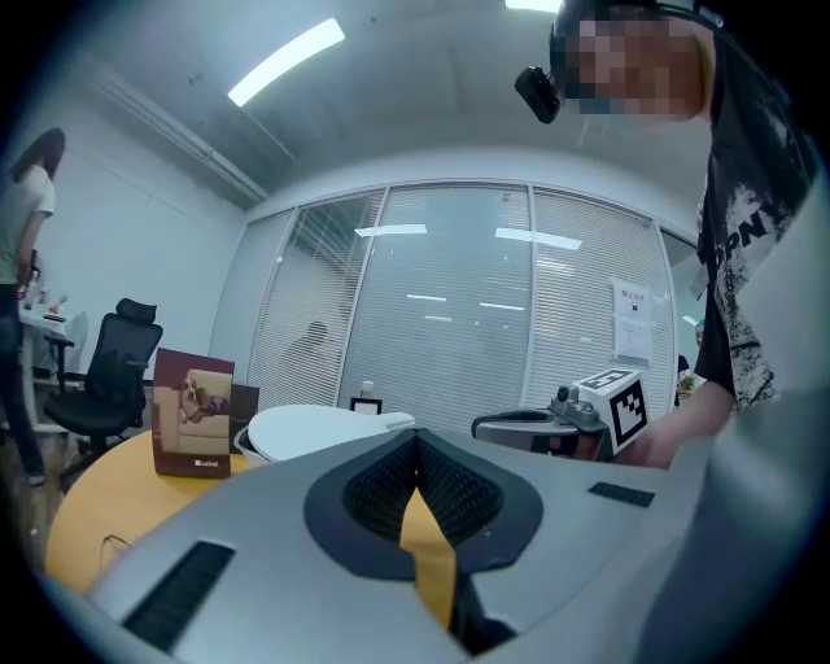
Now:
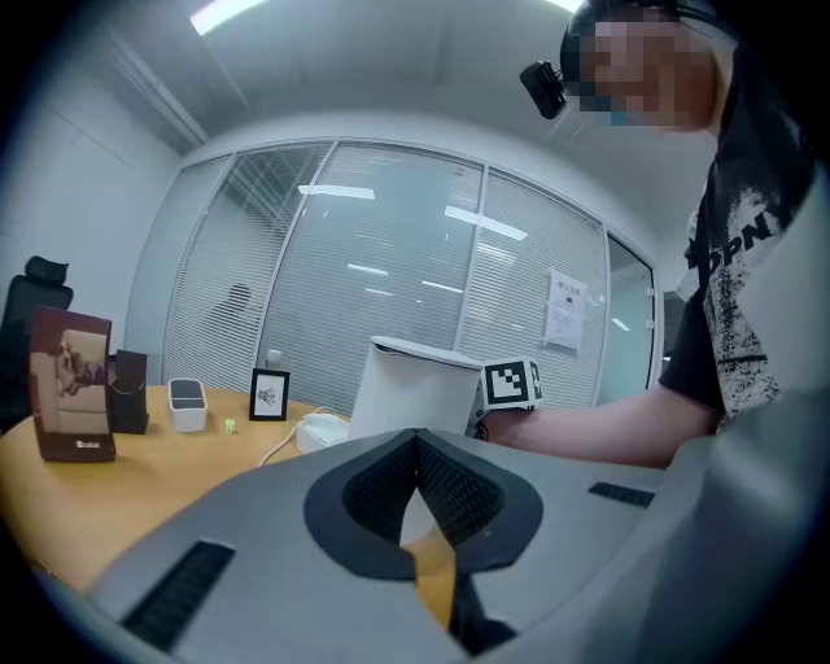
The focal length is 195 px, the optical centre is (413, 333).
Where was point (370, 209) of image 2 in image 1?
[425, 242]
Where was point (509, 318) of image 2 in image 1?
[576, 331]
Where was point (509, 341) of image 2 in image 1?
[580, 355]
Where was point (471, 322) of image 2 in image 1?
[540, 339]
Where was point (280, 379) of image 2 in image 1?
[374, 406]
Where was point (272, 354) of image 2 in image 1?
[367, 384]
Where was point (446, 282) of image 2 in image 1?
[509, 302]
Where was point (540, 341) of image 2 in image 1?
[611, 355]
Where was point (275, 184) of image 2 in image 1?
[338, 233]
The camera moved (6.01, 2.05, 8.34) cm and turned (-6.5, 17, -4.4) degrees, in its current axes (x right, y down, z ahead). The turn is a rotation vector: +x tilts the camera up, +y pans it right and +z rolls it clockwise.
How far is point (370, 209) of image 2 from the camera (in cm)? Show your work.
In image 1: (425, 242)
Lens distortion: too large to triangulate
Estimated depth ≈ 103.6 cm
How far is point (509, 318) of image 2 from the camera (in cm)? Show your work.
In image 1: (576, 331)
Lens distortion: too large to triangulate
Estimated depth ≈ 103.9 cm
